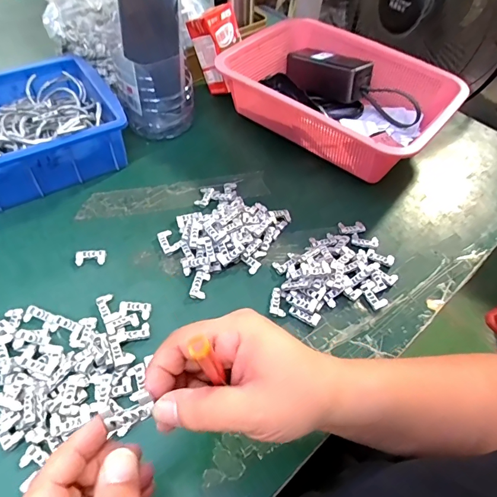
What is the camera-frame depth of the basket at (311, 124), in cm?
56.3
